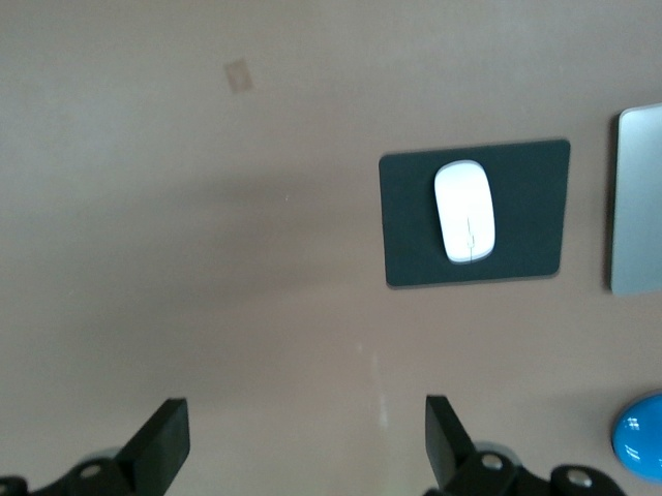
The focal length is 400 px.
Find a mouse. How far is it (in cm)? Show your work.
Location: (462, 193)
Opposite edges: (457, 160), (474, 261)
Span in pixels = sqrt((474 - 457)^2 + (261 - 160)^2) = 102 px
Physical span ≈ 11.5 cm
Depth = focal length * physical span / span in pixels = 400 * 11.5 / 102 = 45.1 cm
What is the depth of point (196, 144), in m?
0.441
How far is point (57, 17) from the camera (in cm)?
40.4
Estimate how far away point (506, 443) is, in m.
0.568
